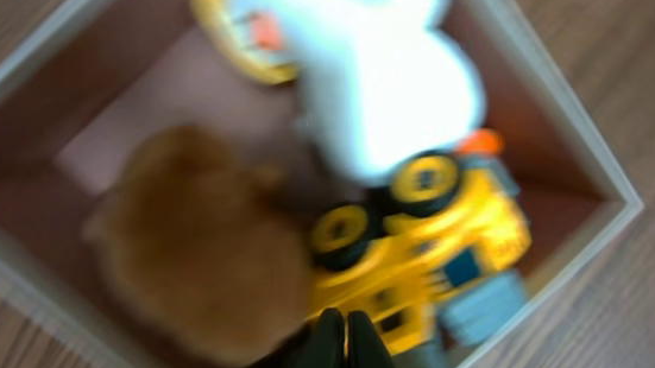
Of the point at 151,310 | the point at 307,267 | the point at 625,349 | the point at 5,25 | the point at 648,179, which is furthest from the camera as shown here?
the point at 625,349

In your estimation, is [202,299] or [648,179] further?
[648,179]

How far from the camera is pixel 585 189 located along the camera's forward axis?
0.171 m

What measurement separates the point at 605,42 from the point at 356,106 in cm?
18.9

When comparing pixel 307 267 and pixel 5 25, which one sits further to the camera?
pixel 5 25

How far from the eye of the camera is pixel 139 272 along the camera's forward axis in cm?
14.6

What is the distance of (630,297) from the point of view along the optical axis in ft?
0.877

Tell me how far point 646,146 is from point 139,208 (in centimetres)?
30.4

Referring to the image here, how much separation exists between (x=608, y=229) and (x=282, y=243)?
0.138 metres

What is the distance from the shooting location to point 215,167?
0.546 ft

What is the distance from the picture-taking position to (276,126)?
21.9cm

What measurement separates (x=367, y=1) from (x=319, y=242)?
100 mm

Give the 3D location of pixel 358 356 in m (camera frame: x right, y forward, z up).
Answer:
(0.006, 0.068, -0.031)

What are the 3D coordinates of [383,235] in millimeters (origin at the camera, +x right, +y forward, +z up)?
(23, 160, -21)

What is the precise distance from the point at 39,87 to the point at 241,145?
3.79 inches

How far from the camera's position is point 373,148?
0.535 feet

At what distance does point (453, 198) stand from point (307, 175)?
0.098 meters

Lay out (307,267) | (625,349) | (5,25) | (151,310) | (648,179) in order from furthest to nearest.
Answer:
(625,349) → (648,179) → (5,25) → (307,267) → (151,310)

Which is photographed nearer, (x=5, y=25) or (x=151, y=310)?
(x=151, y=310)

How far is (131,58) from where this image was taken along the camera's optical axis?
179 millimetres

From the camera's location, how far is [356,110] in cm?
15.7

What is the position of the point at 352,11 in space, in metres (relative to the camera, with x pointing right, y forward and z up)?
(0.010, 0.148, 0.066)

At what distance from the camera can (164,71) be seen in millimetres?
209
